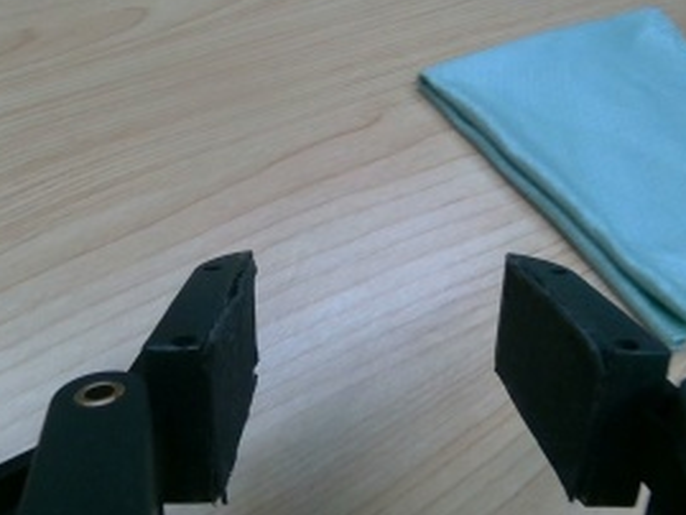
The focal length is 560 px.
- If I'm looking through this camera, how far away is the cloth located at (677, 177)? Tell me briefly.
- 19.4 centimetres.
- Say the depth of the spot at (14, 82). Tell me briefly.
- 18.3 centimetres from the camera.
- Depth to the spot at (536, 105), please. Answer in a sentence.
- That's 20.8 centimetres.
- For this image, is the camera closer to the spot at (511, 350) or not, when compared with the spot at (388, 202)? Reply YES or NO.
- YES
- Roughly how far is the spot at (613, 192) from the cloth located at (677, 177) in the actual scene? Tell me briefly.
- About 2.8 centimetres, straight-line.
- From this vantage point, how far off is the spot at (52, 72)? Tell me briefly.
- About 18.8 centimetres from the camera.
- Which one's nearer, the spot at (613, 192) or the spot at (34, 202)? Tell me briefly.
- The spot at (34, 202), it seems.
